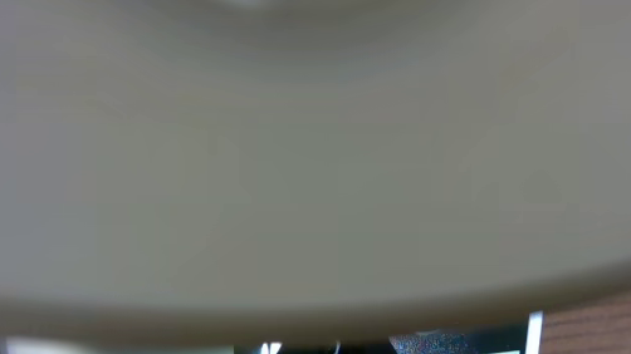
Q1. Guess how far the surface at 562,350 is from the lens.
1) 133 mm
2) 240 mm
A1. 1

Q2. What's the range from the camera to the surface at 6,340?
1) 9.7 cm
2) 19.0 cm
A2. 1

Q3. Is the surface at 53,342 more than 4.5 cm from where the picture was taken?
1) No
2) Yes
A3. 2

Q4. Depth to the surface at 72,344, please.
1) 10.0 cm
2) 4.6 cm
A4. 1

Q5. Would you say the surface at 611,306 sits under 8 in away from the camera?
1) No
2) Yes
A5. 2

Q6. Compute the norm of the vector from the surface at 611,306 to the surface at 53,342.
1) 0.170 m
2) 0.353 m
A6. 1

